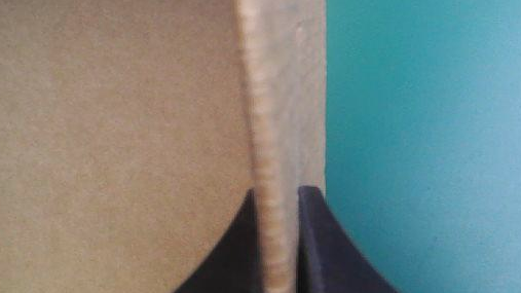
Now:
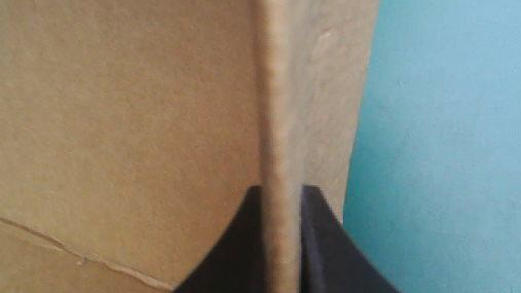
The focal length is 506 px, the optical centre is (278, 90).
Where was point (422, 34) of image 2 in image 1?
[444, 143]
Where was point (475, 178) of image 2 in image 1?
[486, 280]
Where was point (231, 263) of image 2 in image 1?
on the gripper
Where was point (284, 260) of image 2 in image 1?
moved
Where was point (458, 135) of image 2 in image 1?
[473, 237]
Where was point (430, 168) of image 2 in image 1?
[445, 266]
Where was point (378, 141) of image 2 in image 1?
[399, 237]
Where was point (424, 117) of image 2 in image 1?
[442, 218]
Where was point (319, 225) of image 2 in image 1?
on the gripper
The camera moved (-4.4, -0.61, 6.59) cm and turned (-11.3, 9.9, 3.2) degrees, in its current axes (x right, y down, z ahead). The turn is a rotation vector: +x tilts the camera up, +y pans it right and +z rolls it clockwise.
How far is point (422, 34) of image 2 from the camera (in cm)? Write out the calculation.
Match in image 1: (444, 143)
Lens distortion: small
Without the rotation = (444, 143) rotated by (11.3, -9.9, -3.2) degrees = (351, 36)
Disparity in x = 351 - 422 = -71 px
Pixels from centre = 351 - 278 = 73 px
Depth = (focal length * move right - pixels from centre * move ahead) / disparity = (506 * (-4.4) - 73 * 6.59) / (-71) = (-2226.4 - 481.07) / (-71) = -2707.47 / (-71) = 38.1 cm
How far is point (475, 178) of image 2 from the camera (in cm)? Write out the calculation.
Match in image 1: (486, 280)
Lens distortion: small
Without the rotation = (486, 280) rotated by (11.3, -9.9, -3.2) degrees = (389, 158)
Disparity in x = 389 - 475 = -86 px
Pixels from centre = 389 - 278 = 111 px
Depth = (focal length * move right - pixels from centre * move ahead) / disparity = (506 * (-4.4) - 111 * 6.59) / (-86) = (-2226.4 - 731.49) / (-86) = -2957.89 / (-86) = 34.4 cm
